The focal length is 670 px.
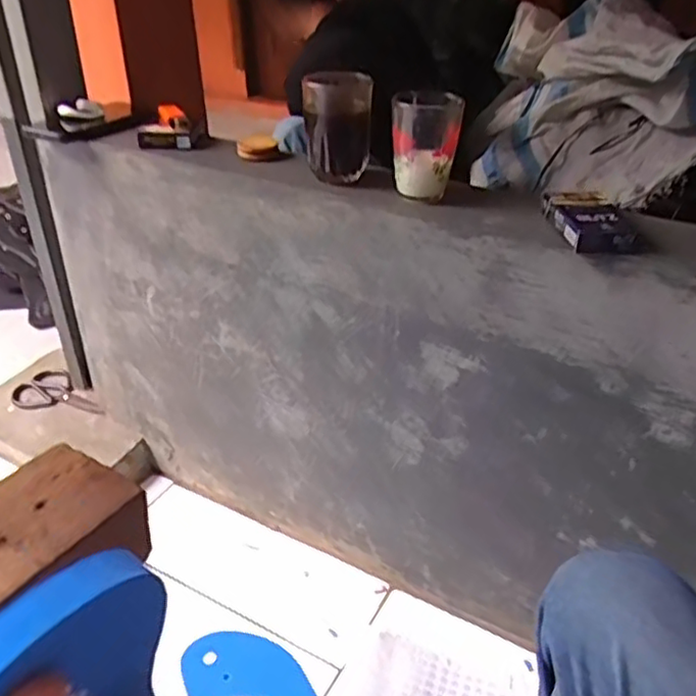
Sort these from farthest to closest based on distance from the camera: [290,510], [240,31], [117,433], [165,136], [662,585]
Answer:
[240,31] → [117,433] → [290,510] → [165,136] → [662,585]

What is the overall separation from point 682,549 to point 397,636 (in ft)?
1.163

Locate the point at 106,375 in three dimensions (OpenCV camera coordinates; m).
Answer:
(-0.372, 0.042, 1.031)

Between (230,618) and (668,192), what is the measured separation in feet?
4.533

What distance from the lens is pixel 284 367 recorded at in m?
0.822

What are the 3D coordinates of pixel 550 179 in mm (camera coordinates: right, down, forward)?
(545, -454, 1797)

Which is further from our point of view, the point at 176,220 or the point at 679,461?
the point at 176,220

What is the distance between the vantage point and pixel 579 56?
1.843 m

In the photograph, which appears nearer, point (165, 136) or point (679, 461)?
point (679, 461)

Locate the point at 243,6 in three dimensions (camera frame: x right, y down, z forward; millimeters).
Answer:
(-369, -1206, 2359)

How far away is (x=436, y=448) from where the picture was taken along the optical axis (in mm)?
757

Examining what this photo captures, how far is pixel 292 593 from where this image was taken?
2.926 feet

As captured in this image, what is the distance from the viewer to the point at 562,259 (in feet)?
1.874

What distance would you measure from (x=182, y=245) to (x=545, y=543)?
0.546 metres

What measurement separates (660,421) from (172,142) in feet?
1.973

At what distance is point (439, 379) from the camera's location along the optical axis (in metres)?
0.707

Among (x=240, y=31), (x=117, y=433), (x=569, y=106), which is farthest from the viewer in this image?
(x=240, y=31)

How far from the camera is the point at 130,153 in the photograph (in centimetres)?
78.2

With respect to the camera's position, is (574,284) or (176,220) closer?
(574,284)

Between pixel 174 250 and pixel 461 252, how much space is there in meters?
0.382

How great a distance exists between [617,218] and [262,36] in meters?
2.175

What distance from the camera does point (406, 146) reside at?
0.624 metres

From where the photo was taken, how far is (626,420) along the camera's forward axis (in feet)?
2.014
